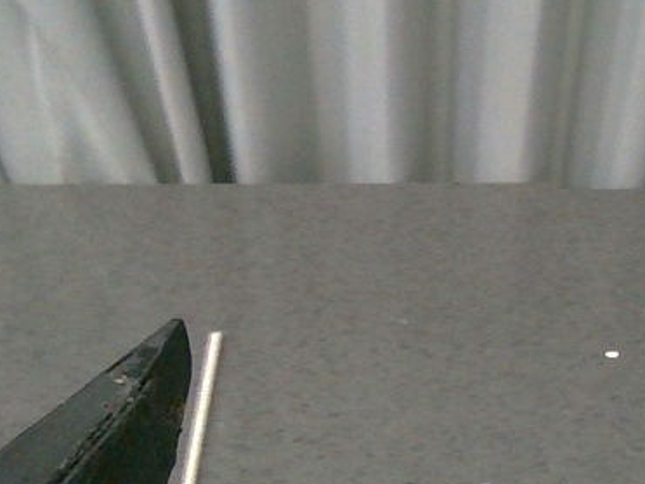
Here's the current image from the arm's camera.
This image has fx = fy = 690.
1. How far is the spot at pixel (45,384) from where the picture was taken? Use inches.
20 inches.
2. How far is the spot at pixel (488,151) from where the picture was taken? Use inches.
27 inches.
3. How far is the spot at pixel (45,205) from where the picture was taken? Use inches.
28 inches.
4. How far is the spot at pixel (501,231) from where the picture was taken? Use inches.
24 inches.
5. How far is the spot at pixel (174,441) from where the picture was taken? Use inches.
4 inches.
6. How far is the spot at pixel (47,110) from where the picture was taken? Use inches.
27 inches.
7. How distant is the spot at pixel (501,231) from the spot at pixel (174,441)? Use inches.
21 inches.
